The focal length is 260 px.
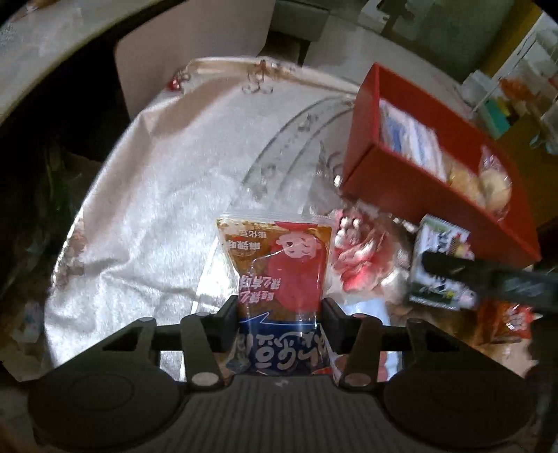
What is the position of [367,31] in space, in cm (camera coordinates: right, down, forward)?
(55.4, -134.9, 117.9)

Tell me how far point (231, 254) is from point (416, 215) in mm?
186

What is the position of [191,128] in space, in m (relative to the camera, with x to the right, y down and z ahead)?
(-0.087, -0.110, 0.223)

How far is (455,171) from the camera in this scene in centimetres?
26.5

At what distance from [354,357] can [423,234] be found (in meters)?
0.18

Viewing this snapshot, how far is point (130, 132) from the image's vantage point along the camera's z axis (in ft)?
0.59

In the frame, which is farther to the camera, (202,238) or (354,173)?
(354,173)

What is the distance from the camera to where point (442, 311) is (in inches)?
8.53

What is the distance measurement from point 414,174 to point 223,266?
0.17m

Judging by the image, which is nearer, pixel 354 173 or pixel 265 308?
pixel 265 308

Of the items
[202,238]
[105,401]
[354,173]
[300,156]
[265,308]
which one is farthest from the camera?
[300,156]

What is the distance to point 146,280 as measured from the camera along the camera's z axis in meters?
0.17

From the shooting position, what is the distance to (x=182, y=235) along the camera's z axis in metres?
0.19

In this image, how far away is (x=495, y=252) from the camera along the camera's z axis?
0.23m

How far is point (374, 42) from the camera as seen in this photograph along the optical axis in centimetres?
110.2

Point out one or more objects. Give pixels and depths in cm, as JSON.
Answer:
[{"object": "red-and-blue snack pouch", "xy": [279, 274], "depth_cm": 14.0}]

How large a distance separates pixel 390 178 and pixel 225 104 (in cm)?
18.6

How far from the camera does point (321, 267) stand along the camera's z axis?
0.15 m
